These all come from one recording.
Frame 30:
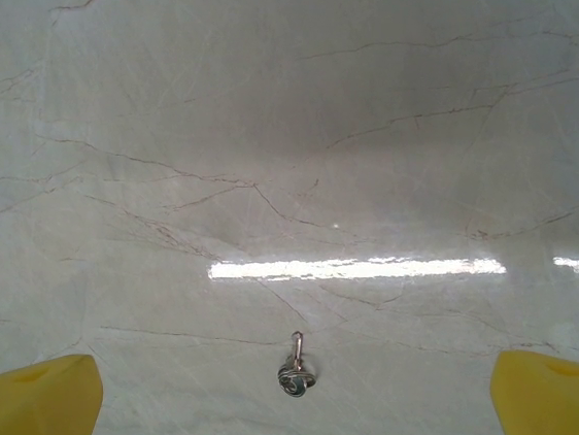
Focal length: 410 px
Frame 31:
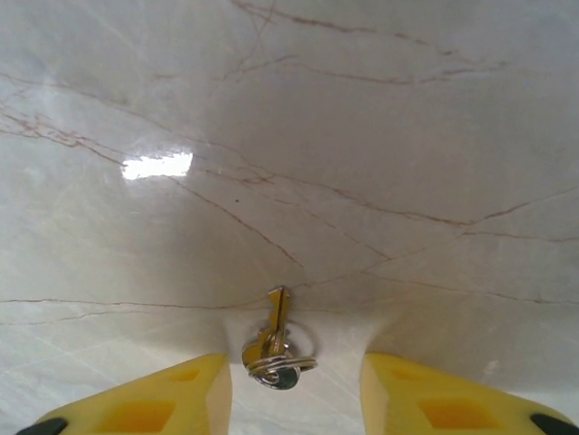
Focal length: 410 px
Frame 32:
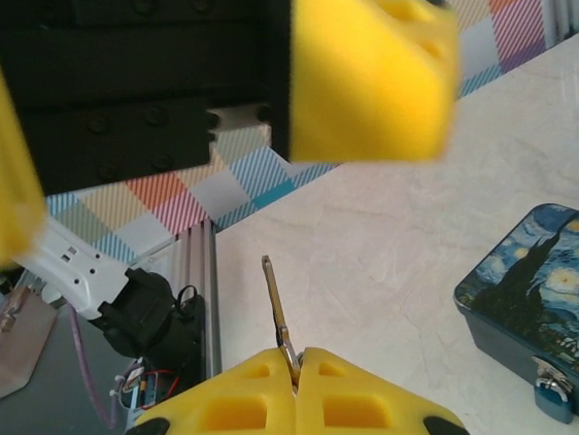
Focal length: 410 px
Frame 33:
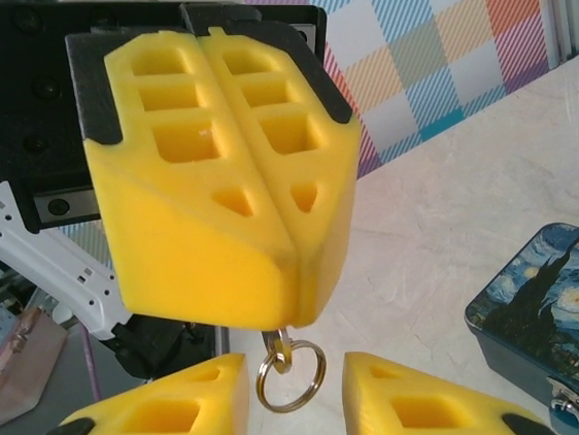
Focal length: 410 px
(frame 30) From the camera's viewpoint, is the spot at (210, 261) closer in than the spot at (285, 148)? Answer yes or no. No.
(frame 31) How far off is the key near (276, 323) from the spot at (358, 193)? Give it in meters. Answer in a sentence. The Euclidean distance from the spot at (358, 193) to the key near (276, 323) measures 0.034 m.
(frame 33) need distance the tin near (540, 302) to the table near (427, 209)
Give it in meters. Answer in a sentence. The tin near (540, 302) and the table near (427, 209) sit about 0.269 m from each other.
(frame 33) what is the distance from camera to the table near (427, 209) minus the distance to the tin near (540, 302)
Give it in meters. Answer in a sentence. The distance from the camera to the table near (427, 209) minus the distance to the tin near (540, 302) comes out to 0.258 m.
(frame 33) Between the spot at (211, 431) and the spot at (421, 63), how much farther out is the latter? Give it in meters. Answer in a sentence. Measured from the camera, the spot at (421, 63) sits behind the spot at (211, 431) by 0.640 m.
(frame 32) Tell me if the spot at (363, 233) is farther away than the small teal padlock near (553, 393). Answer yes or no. Yes.
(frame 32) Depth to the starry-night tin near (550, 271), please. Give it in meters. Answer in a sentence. The starry-night tin near (550, 271) has a depth from the camera of 0.309 m.
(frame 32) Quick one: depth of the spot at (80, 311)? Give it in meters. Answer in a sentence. The estimated depth of the spot at (80, 311) from the camera is 0.428 m.
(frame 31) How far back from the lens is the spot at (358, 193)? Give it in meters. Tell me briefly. The camera depth at the spot at (358, 193) is 0.066 m.
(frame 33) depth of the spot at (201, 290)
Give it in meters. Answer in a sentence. The spot at (201, 290) has a depth from the camera of 0.066 m.
